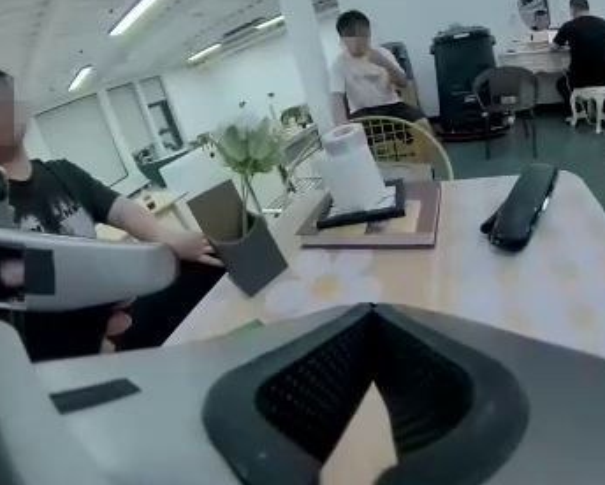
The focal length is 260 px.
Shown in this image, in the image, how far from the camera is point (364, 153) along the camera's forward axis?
381 millimetres

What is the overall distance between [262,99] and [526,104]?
4.487m

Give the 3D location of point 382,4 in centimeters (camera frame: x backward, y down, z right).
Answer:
(-200.5, -253.5, 72.1)

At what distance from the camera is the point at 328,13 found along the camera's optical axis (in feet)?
9.964

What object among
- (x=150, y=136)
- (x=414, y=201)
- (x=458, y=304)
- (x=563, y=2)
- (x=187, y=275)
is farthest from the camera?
(x=150, y=136)

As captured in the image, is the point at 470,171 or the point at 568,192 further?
the point at 470,171

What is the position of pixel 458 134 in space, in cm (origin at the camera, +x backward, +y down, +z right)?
(-205.1, -98.4, 145.2)

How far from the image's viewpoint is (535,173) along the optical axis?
289 mm

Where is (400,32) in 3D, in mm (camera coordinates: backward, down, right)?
(-2104, -2234, 946)

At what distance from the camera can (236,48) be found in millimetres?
4171

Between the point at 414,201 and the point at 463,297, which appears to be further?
the point at 414,201

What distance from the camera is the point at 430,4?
1.784 m

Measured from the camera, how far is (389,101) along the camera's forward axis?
58.86 inches

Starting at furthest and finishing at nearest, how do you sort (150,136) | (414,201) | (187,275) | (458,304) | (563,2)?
(150,136) > (563,2) > (187,275) > (414,201) > (458,304)

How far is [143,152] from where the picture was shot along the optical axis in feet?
15.297

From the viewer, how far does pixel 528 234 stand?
0.252 metres

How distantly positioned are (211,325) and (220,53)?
562.1 centimetres

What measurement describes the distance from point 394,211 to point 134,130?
551.7cm

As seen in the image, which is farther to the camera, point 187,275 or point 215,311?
point 187,275

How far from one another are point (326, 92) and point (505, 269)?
2443mm

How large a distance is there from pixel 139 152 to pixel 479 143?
544.3 cm

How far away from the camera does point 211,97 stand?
4.896 m

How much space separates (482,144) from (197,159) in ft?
11.792
